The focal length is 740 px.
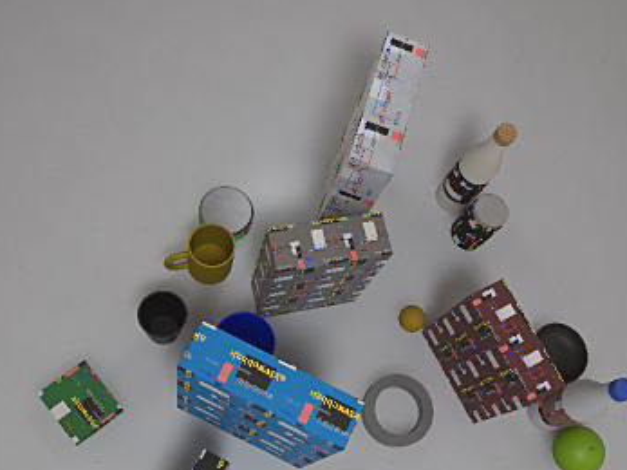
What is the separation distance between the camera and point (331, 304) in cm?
115.8

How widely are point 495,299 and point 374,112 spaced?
11.80 inches

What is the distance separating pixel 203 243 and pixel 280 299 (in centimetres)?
17.8

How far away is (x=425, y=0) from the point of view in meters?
1.42

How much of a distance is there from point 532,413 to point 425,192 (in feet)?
1.33

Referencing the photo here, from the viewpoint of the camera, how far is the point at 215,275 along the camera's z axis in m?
1.10

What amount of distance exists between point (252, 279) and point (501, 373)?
1.310ft

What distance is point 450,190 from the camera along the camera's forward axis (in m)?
1.21

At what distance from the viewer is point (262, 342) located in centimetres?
109.1

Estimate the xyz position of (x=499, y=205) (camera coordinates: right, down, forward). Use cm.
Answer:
(29.2, -4.7, 115.4)

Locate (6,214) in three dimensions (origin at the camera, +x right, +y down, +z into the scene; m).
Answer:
(-0.462, -0.030, 1.129)

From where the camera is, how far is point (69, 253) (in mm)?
1123

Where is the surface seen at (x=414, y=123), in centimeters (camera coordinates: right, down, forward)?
(17.9, -19.6, 131.4)

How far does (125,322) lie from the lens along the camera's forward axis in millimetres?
1100

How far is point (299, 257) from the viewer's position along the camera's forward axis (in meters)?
0.94

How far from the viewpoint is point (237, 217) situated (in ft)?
3.79
